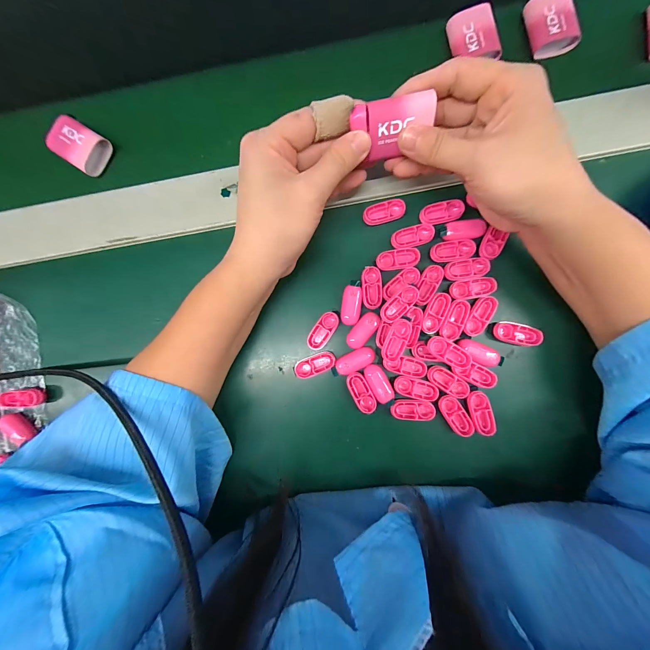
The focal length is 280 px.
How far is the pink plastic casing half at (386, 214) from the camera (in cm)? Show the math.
Edges: (362, 218), (405, 206)
True size ≈ 3.7 cm
Apparent size = √((405 − 362)² + (218 − 206)²) = 45 px
Depth = focal length × true size / apparent size = 280 × 3.7 / 45 = 23.0 cm
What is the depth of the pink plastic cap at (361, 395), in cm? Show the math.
Edges: (351, 374), (371, 414)
True size ≈ 3.6 cm
Apparent size = √((371 − 351)² + (414 − 374)²) = 45 px
Depth = focal length × true size / apparent size = 280 × 3.6 / 45 = 22.4 cm
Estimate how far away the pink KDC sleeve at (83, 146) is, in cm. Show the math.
Edges: (50, 127), (108, 164)
True size ≈ 6.1 cm
Apparent size = √((108 − 50)² + (164 − 127)²) = 69 px
Depth = focal length × true size / apparent size = 280 × 6.1 / 69 = 24.8 cm
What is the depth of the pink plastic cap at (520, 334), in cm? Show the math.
Edges: (491, 329), (543, 340)
True size ≈ 4.2 cm
Apparent size = √((543 − 491)² + (340 − 329)²) = 53 px
Depth = focal length × true size / apparent size = 280 × 4.2 / 53 = 22.2 cm
